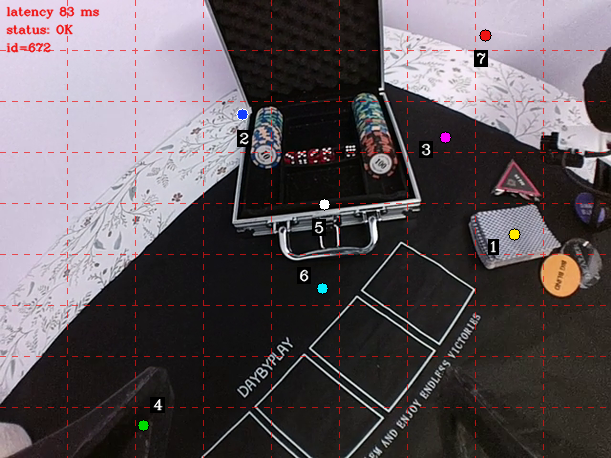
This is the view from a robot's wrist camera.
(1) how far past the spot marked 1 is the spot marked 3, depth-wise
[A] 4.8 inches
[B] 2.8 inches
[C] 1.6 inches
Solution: A
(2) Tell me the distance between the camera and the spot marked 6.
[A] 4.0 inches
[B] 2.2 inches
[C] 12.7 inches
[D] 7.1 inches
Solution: C
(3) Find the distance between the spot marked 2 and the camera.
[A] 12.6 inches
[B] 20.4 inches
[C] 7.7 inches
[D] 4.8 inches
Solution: B
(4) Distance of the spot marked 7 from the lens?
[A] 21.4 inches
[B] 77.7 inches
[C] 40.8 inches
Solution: A
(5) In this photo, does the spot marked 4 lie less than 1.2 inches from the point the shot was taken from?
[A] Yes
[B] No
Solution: B
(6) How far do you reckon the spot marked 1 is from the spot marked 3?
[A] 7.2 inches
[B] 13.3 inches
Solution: A
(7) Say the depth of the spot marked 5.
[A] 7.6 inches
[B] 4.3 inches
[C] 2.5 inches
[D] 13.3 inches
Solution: D
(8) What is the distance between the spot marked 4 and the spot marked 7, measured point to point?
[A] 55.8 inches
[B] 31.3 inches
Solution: B
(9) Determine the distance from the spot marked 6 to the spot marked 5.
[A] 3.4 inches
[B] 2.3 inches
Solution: A
